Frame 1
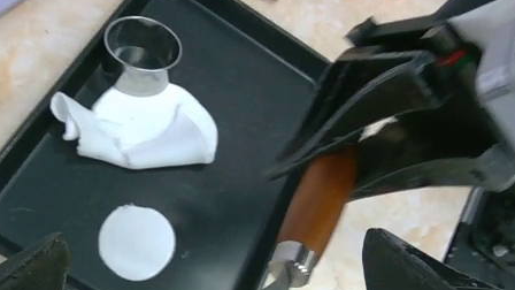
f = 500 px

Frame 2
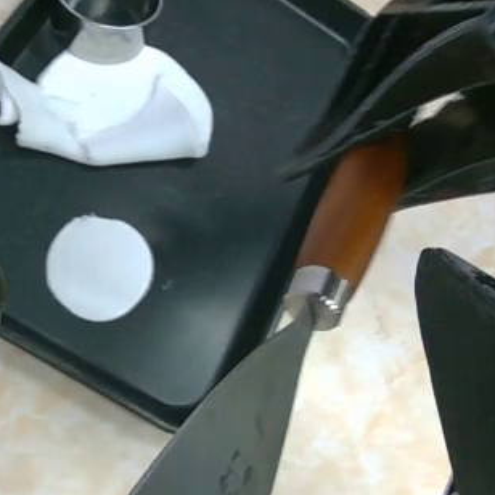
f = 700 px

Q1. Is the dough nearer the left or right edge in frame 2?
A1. left

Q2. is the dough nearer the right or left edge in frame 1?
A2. left

